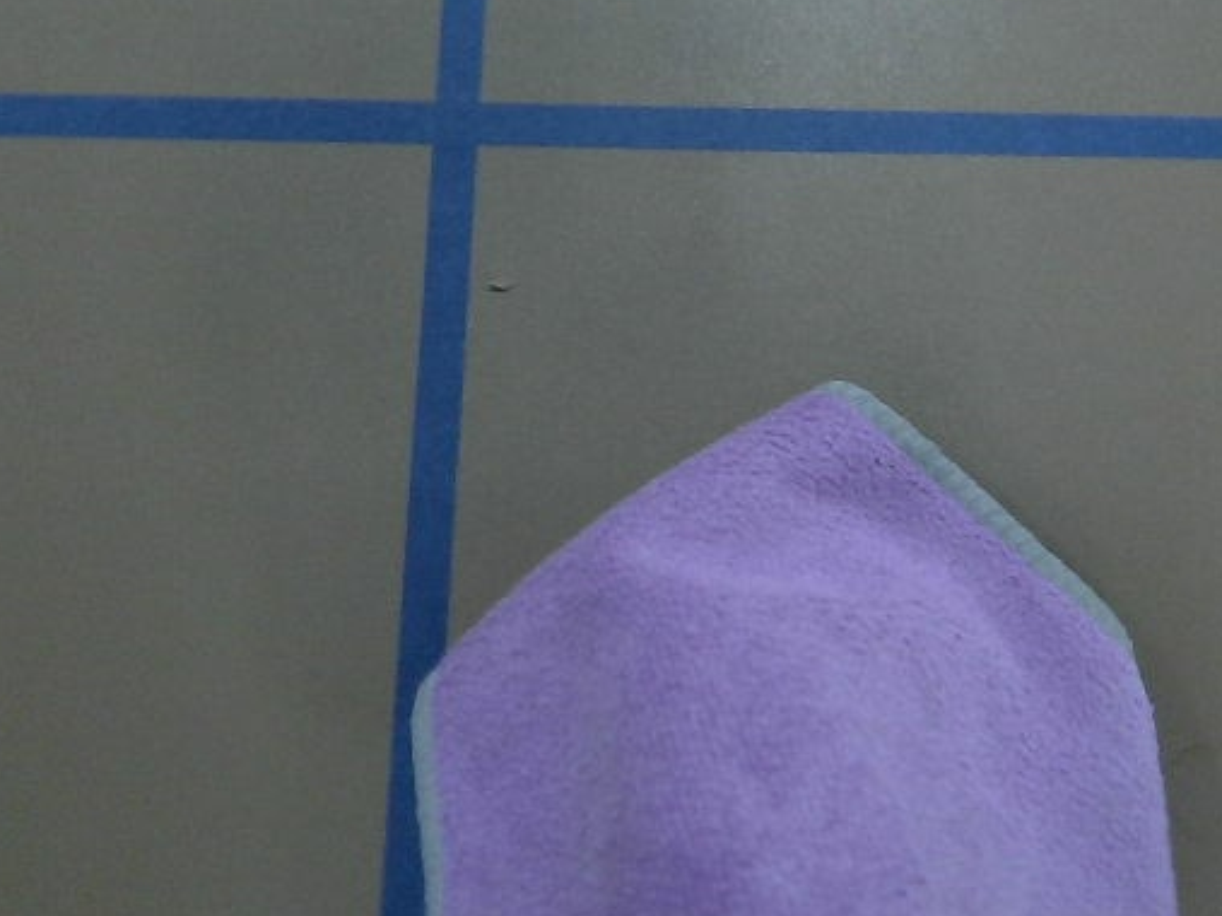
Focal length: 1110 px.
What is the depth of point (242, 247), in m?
0.246
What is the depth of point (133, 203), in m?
0.247
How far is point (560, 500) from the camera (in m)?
0.239
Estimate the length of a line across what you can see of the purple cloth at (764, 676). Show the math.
Real size ~ 14.0 cm
Endpoints: (432, 676), (1138, 676)
Size in pixels = 1138 - 432 = 706 px
